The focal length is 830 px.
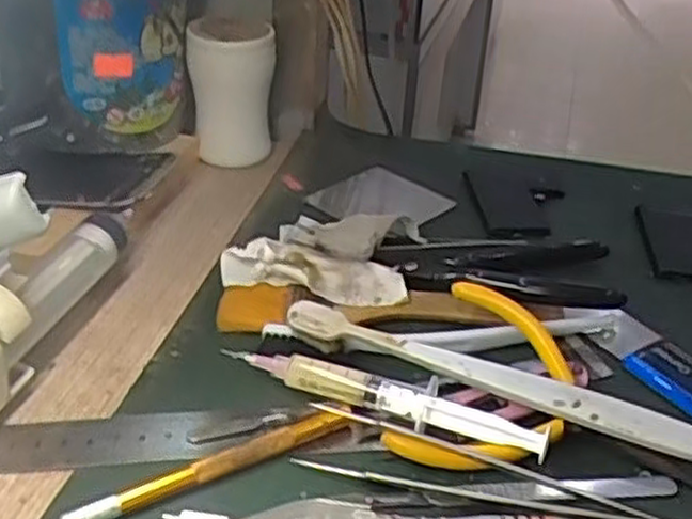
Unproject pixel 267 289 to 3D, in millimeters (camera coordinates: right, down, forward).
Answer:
(-38, 15, 407)

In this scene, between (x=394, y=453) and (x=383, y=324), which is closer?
(x=394, y=453)

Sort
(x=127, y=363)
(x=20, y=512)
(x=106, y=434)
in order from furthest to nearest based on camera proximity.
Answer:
(x=127, y=363) → (x=106, y=434) → (x=20, y=512)

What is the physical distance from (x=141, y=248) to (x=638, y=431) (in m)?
0.270

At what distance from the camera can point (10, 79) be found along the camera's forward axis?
49.6 centimetres

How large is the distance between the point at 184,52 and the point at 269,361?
23.7 cm

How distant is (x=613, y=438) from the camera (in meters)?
0.328

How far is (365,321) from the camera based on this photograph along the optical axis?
15.67 inches

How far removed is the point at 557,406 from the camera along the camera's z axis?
33.2 centimetres

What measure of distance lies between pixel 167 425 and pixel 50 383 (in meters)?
0.061

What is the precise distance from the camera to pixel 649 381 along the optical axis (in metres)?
0.370

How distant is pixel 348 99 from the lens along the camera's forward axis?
570mm

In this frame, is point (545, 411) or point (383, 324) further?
point (383, 324)

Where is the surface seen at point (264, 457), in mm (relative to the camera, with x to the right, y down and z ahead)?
(-31, 76, 320)

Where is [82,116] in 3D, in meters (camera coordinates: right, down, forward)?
(-0.152, -0.082, 0.483)

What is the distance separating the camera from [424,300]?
40.7 cm

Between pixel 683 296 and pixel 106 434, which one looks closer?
pixel 106 434

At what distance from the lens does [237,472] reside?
1.035ft

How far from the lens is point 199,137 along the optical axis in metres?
0.531

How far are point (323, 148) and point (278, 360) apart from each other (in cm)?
23.7

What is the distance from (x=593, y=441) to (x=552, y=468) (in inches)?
0.90

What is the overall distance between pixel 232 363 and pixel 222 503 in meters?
0.073

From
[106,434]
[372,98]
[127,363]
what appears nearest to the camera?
[106,434]
